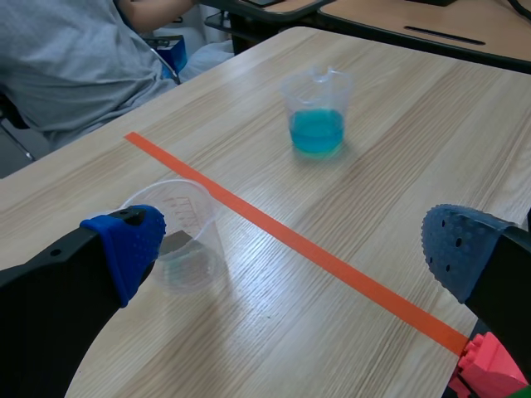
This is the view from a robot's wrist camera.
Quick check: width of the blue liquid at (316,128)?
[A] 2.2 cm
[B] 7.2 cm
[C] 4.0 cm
[B]
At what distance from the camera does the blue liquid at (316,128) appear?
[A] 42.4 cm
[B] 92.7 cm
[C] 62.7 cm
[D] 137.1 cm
[A]
